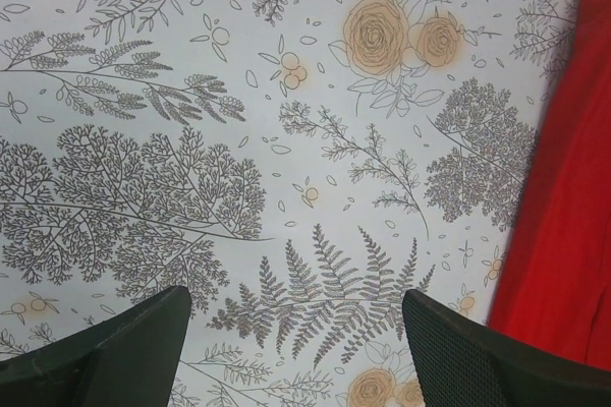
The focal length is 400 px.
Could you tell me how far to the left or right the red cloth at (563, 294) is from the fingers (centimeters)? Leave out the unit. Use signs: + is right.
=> 22.0
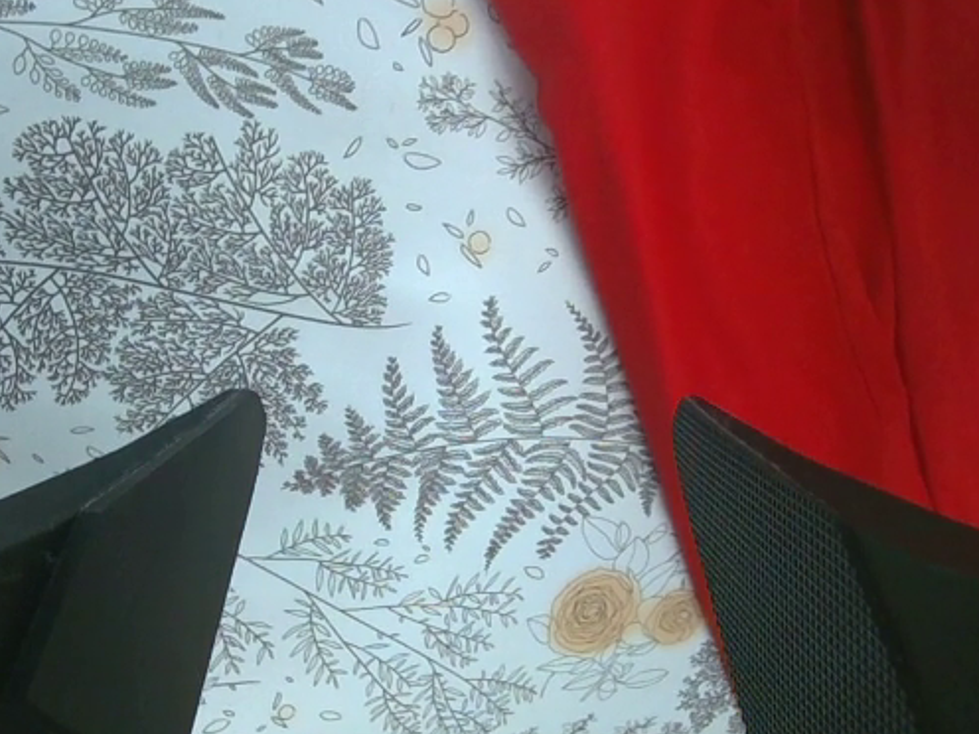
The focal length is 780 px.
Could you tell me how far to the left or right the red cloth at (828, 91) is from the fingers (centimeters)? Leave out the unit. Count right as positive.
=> 12.2
